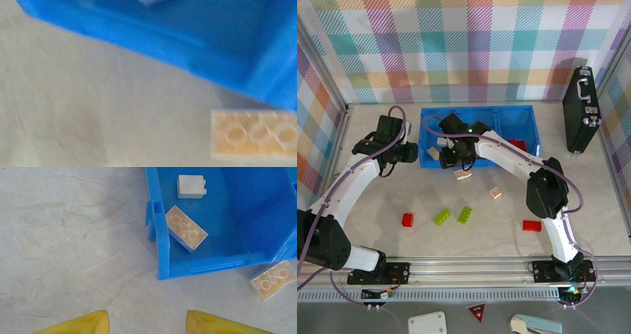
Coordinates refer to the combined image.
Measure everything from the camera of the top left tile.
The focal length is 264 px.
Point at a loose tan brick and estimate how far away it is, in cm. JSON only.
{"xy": [262, 135], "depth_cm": 17.2}
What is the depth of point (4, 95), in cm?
24.8
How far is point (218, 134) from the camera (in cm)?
17.8
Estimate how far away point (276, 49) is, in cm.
9.8
